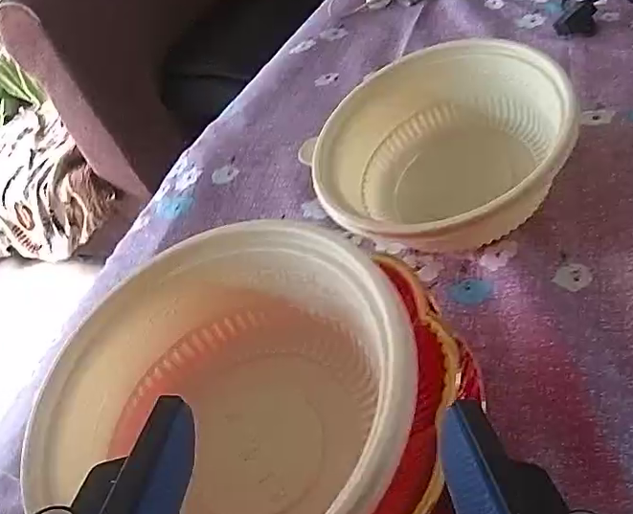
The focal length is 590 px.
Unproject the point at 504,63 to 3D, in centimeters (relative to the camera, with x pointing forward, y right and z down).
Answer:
(31.0, 10.7, -11.0)

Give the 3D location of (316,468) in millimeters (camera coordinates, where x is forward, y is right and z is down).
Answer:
(191, 0, 72)

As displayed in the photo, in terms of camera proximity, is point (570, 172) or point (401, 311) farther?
point (570, 172)

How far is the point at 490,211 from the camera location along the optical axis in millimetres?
249

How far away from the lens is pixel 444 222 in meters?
0.257

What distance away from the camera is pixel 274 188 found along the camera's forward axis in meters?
0.400

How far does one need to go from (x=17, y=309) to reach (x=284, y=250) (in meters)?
2.101

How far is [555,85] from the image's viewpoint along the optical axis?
0.900 ft

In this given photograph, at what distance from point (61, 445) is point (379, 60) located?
15.30 inches

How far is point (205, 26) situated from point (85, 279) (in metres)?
0.960

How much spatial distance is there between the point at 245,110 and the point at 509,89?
0.242 m

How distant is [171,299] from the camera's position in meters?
0.235

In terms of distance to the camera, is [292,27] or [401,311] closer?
[401,311]

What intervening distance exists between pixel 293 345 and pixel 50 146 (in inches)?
74.25

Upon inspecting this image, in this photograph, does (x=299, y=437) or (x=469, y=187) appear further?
(x=469, y=187)

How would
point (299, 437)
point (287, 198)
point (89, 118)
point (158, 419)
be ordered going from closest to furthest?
point (158, 419) < point (299, 437) < point (287, 198) < point (89, 118)

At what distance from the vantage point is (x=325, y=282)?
20.5 cm

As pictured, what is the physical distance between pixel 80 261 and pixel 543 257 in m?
1.985

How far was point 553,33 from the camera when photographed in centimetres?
40.3

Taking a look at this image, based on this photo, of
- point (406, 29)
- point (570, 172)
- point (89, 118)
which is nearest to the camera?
point (570, 172)

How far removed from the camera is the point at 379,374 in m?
0.177

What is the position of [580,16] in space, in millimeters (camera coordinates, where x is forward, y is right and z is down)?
(378, 196, -178)

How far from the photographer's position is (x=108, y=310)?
0.228 meters
